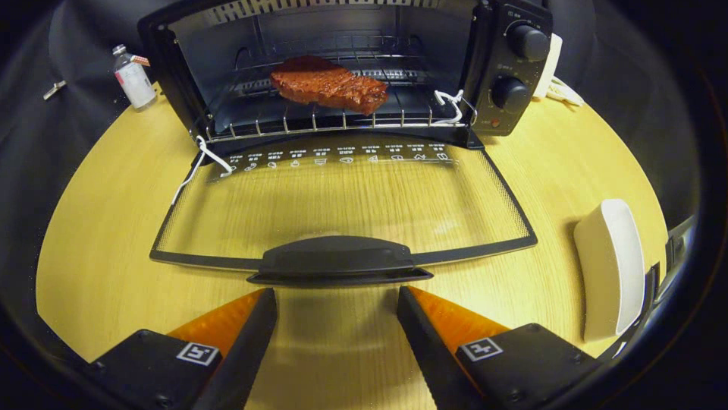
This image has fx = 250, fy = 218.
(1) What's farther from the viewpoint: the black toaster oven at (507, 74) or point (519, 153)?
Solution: Point (519, 153)
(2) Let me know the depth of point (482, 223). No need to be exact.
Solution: 19 cm
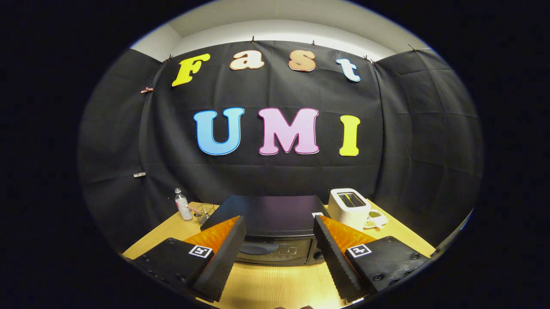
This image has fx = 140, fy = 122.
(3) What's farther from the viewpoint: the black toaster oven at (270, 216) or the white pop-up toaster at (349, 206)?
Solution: The white pop-up toaster
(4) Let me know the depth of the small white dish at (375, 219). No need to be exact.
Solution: 45 cm
